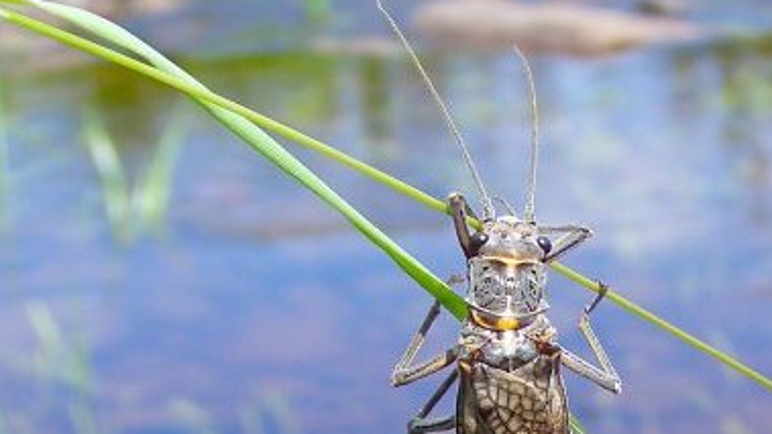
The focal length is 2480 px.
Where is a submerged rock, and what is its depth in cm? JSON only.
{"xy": [544, 25], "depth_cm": 479.2}
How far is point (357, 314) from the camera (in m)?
3.937
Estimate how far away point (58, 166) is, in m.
4.431
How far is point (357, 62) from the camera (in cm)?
479.8
